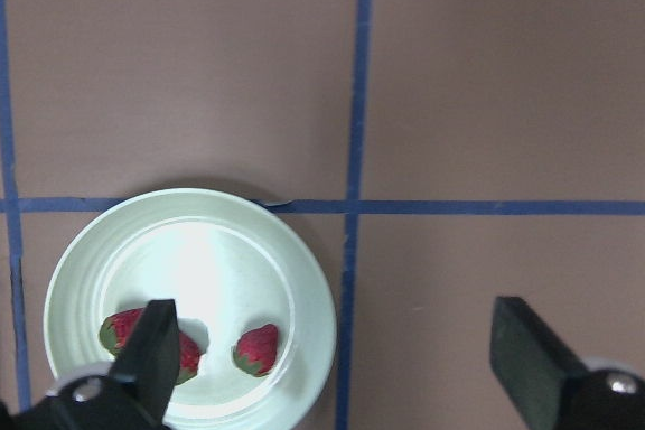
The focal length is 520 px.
Input: Is the robot's tool lined up with the strawberry at (255, 349), allowing 2 inches of error?
Output: no
Input: distance from camera to the plate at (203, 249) in inches? No need to be exact. Tell me briefly.
Output: Its depth is about 14 inches.
Input: How far does the strawberry at (255, 349) lie from the point of view of this shot in inches? No need to be exact. Tell me briefly.
Output: Its depth is about 14 inches.
Input: Is the gripper currently to the right of the plate, so that it must move left?
Output: yes
